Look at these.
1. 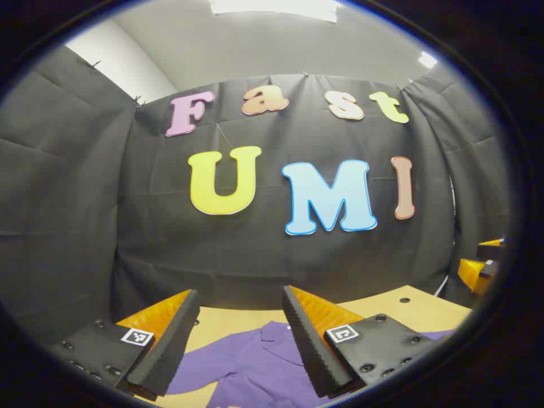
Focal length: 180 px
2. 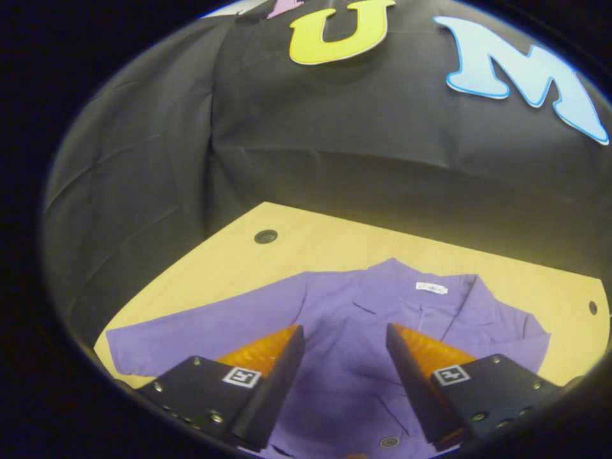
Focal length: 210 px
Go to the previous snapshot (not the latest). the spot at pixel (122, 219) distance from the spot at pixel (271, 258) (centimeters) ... 85.9
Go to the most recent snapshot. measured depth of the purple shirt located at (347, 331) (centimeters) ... 23.8
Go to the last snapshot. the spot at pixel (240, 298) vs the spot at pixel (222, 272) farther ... spot at pixel (222, 272)
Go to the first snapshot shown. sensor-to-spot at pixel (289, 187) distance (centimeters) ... 75.6
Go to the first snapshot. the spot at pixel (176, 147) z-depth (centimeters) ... 84.3
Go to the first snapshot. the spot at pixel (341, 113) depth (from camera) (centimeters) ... 82.4
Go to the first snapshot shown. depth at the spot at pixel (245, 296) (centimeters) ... 67.1
